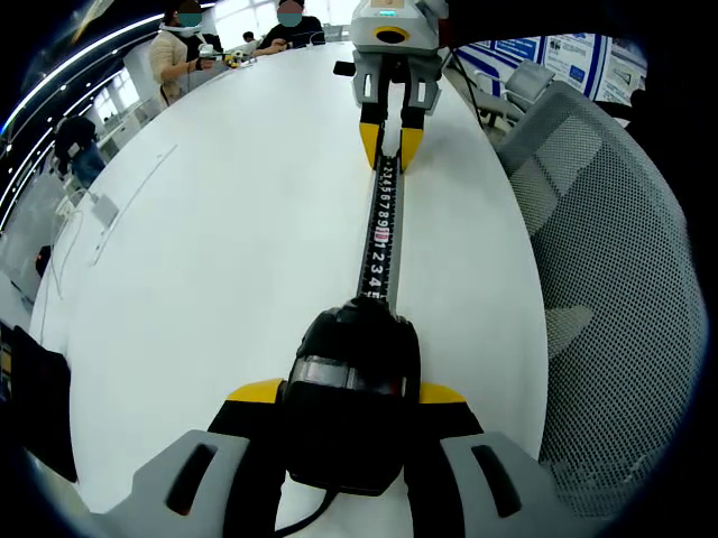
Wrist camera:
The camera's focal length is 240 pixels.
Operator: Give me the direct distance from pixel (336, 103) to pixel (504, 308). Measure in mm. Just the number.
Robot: 396
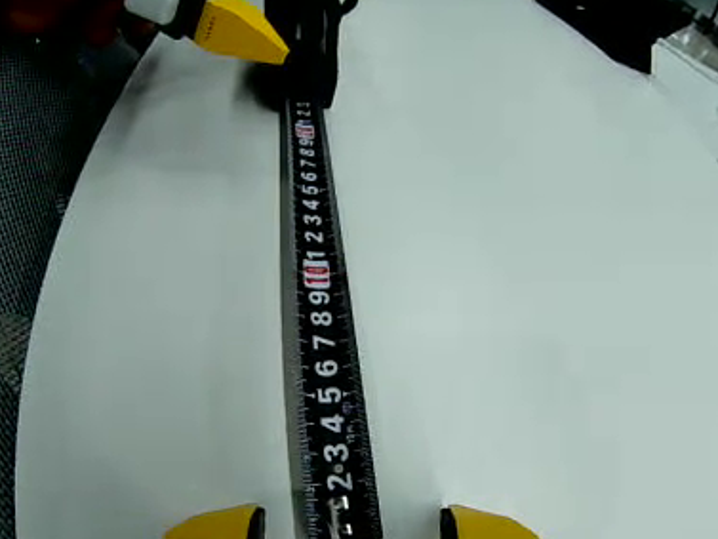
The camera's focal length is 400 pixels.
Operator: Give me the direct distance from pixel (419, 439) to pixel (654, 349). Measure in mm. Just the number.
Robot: 136
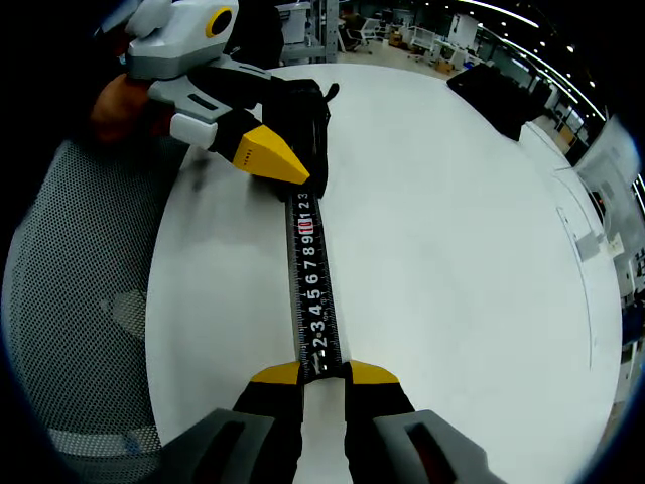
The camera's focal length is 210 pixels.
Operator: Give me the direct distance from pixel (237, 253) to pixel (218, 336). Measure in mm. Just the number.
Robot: 63
